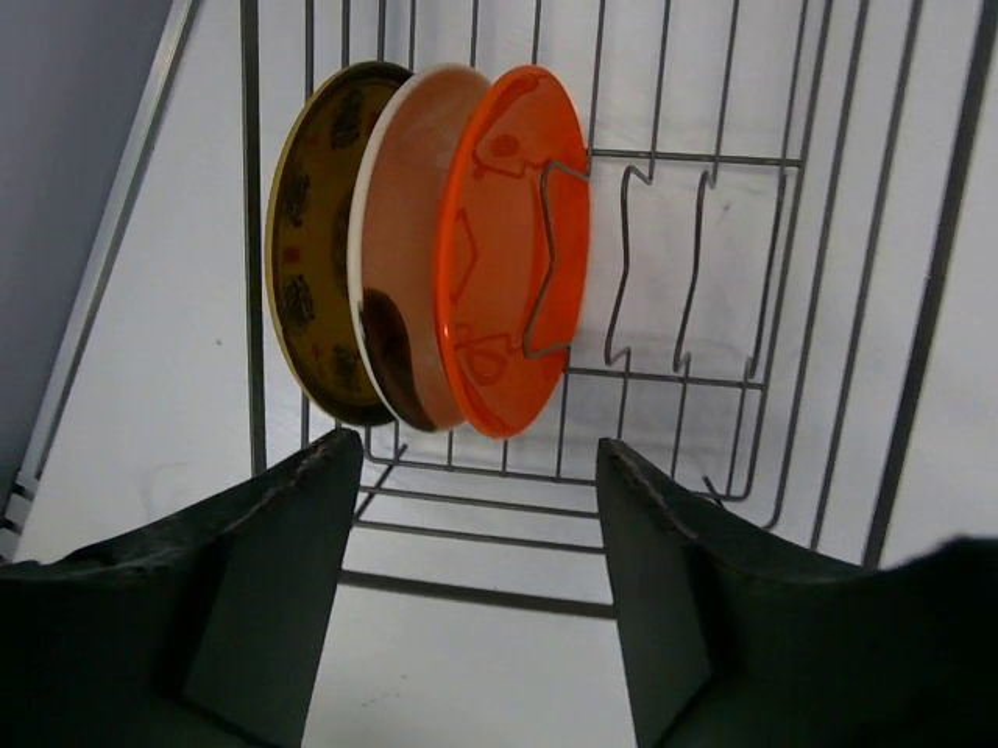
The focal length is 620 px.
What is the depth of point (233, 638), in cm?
8.4
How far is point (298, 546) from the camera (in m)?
0.110
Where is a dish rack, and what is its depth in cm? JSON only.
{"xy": [708, 401], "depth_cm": 33.8}
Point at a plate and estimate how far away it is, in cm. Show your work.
Location: (493, 264)
Endpoints: (505, 437), (519, 68)
Apparent size = sqrt((519 - 505)^2 + (437 - 68)^2) = 369 px
Physical size ≈ 14.1 cm
Distance from the camera = focal length * physical size / apparent size = 620 * 14.1 / 369 = 23.7 cm
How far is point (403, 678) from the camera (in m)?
0.397
